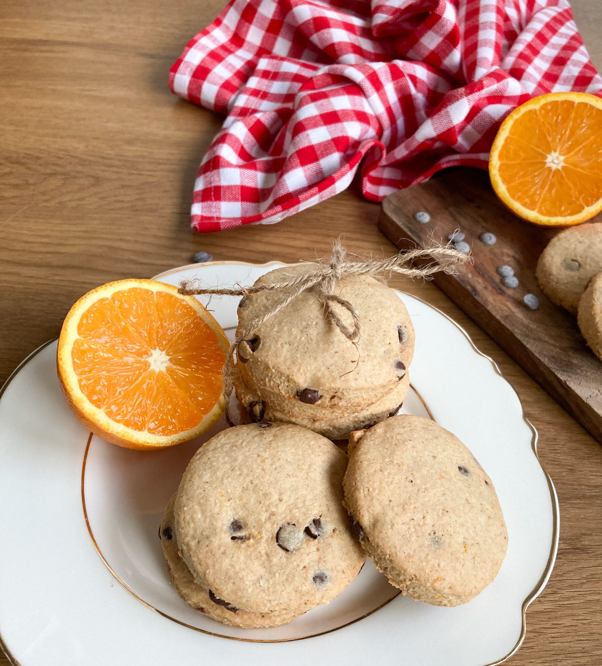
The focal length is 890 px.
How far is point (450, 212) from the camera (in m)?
0.478
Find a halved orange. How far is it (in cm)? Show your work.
Position in the image: (142, 363)
Edges: (75, 303), (210, 426)
Size in pixels = √((210 - 75)² + (426 - 303)²) = 183 px
Physical size ≈ 7.5 cm
Distance = focal length × physical size / size in pixels = 890 × 7.5 / 183 = 36.5 cm
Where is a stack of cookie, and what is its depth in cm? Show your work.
Position in the image: (261, 527)
Edges: (225, 623), (299, 427)
Size in pixels = √((299 - 225)² + (623 - 427)²) = 210 px
Physical size ≈ 7.6 cm
Distance = focal length × physical size / size in pixels = 890 × 7.6 / 210 = 32.2 cm
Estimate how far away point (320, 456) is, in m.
0.334
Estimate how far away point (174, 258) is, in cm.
45.0
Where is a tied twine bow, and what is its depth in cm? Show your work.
Position in the image: (327, 286)
Edges: (180, 292), (463, 252)
Size in pixels = √((463 - 180)² + (292 - 252)²) = 286 px
Physical size ≈ 11.0 cm
Distance = focal length × physical size / size in pixels = 890 × 11.0 / 286 = 34.2 cm
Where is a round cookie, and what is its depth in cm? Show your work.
Position in the image: (424, 509)
Edges: (375, 425), (473, 596)
Size in pixels = √((473 - 375)² + (596 - 425)²) = 197 px
Physical size ≈ 7.1 cm
Distance = focal length × physical size / size in pixels = 890 × 7.1 / 197 = 32.1 cm
